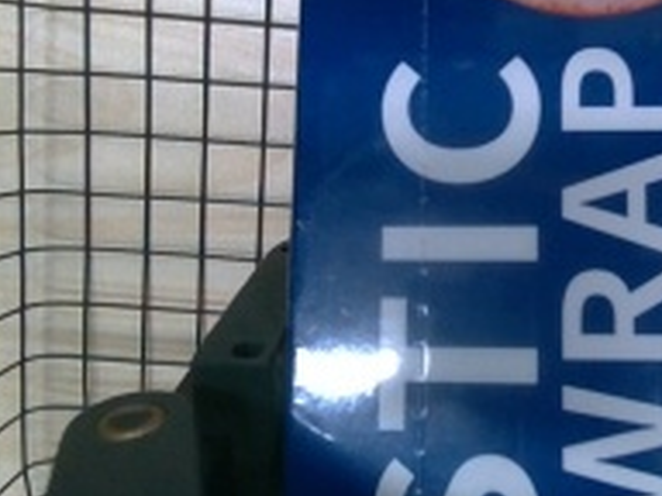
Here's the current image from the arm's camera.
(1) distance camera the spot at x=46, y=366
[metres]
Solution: 0.189 m from the camera.
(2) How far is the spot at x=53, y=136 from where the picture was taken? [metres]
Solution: 0.177 m.
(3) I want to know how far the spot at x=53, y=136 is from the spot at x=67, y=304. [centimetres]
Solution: ~3.8 cm
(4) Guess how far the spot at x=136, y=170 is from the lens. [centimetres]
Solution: Roughly 17.7 cm from the viewpoint.
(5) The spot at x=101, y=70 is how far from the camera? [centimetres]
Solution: 17.2 cm.
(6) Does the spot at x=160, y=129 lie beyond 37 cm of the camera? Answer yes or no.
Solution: No
